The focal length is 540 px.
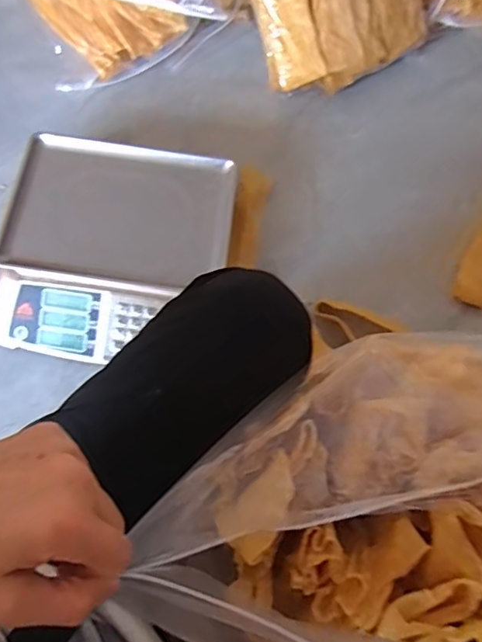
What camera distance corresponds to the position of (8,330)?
803 mm

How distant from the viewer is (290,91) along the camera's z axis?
40.18 inches

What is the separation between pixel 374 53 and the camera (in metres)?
1.006

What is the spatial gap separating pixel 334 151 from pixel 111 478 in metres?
0.800

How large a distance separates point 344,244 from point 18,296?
54.4cm

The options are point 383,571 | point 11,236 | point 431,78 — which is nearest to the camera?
point 383,571

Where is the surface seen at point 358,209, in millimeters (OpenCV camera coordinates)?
(211, -202, 980)

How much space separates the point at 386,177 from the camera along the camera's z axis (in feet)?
3.311

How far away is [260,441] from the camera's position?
412mm

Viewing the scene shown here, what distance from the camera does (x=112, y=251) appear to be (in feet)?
2.598

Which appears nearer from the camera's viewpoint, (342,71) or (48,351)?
(48,351)

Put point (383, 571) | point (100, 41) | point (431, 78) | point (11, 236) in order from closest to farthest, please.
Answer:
1. point (383, 571)
2. point (11, 236)
3. point (100, 41)
4. point (431, 78)

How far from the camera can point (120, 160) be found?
0.837 metres

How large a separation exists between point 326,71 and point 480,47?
411 millimetres

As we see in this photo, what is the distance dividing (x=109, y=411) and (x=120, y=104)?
77.4 centimetres

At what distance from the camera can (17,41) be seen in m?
0.995

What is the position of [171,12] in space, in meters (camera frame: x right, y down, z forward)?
(-0.129, -0.572, 0.958)

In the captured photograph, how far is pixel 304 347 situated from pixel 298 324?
0.074 ft

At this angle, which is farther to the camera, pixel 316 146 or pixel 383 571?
pixel 316 146

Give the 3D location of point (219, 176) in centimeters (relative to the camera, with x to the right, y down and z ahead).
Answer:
(-3.5, -22.9, 84.0)

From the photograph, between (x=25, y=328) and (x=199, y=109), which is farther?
(x=199, y=109)

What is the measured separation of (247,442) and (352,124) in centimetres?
80.8

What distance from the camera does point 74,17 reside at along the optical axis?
0.956m
